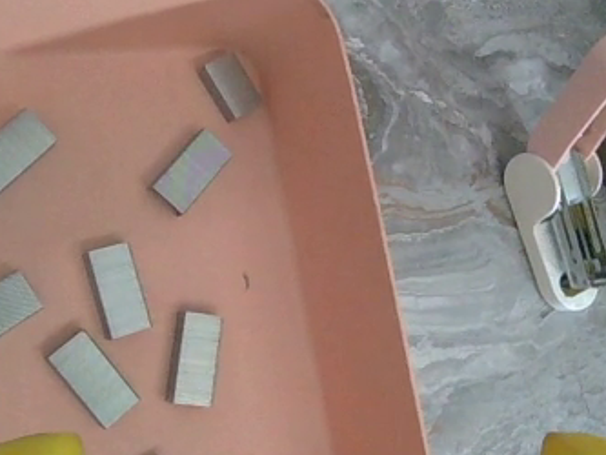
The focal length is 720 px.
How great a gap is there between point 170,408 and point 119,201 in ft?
0.206

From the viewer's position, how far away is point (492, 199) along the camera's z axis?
280mm

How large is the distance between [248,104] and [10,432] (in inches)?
4.67

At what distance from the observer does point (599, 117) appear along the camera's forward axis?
0.257 m

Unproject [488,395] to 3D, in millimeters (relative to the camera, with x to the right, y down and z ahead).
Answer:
(69, 62, 266)

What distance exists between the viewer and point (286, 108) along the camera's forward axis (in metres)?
0.229

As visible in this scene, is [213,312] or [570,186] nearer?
[213,312]

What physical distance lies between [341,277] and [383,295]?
18 millimetres

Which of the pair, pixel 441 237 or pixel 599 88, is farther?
pixel 441 237

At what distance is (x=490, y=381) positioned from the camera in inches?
10.54

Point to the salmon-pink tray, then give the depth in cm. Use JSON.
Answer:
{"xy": [373, 241], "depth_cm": 20.3}

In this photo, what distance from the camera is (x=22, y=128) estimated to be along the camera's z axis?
0.646 feet

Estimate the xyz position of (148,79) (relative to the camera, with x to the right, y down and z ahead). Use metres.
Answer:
(-0.048, -0.046, 0.220)

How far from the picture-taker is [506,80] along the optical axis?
0.292 metres

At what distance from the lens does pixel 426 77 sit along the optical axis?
0.895 ft

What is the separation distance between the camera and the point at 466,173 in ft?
0.904

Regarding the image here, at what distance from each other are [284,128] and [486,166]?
0.092m

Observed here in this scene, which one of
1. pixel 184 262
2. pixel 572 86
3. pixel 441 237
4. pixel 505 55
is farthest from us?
pixel 505 55
